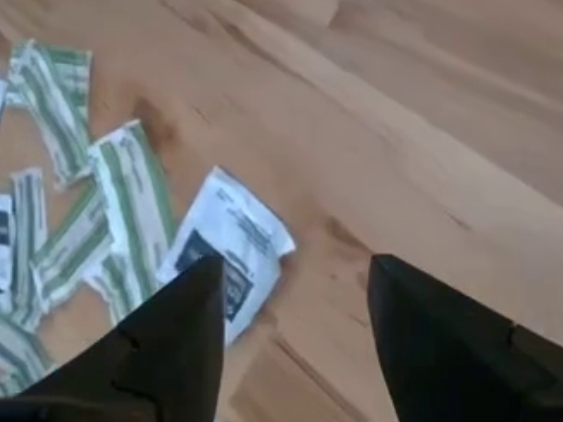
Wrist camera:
Prompt: Would shifting the green-and-white strip packet seen at x=52, y=69 to the left, in the camera's view, reduce its clearance from the white square wipe packet seen at x=231, y=228?
Response: no

Prompt: Which way, right or left in the image, would the green-and-white strip packet seen at x=52, y=69 be shoved if the white square wipe packet seen at x=231, y=228 were pushed straight into it?
Response: left

